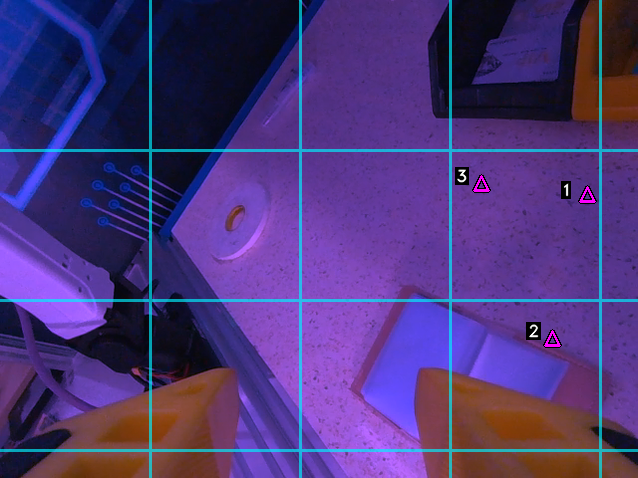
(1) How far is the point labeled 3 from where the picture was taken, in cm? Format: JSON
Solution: {"value_cm": 34.2}
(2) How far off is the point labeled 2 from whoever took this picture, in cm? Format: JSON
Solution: {"value_cm": 26.1}
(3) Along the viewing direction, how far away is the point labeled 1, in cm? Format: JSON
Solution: {"value_cm": 28.3}
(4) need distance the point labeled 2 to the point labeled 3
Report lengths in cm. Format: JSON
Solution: {"value_cm": 14.3}
